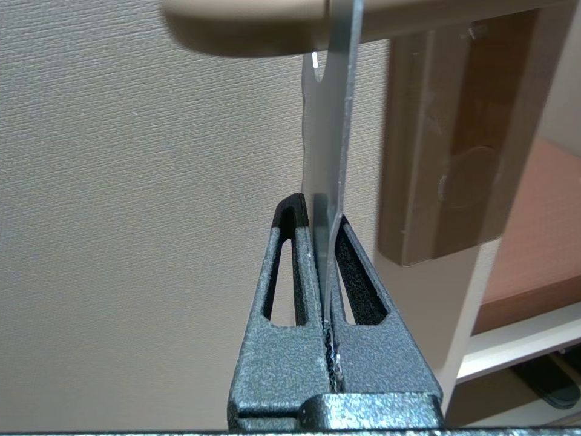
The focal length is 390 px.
### the surface at (103, 406) or the surface at (471, 129) nearer to camera
Answer in a sentence.
The surface at (471, 129) is nearer the lens.

### the surface at (91, 344) or the surface at (288, 95) nearer to camera
Answer in a sentence.
The surface at (288, 95) is nearer the lens.

### the surface at (121, 86) or the surface at (187, 288) nearer to camera
Answer in a sentence.
The surface at (121, 86) is nearer the lens.

### How far is the surface at (20, 187) from where the picture was taken in meters? Answer in a sentence.
The depth is 0.152 m.

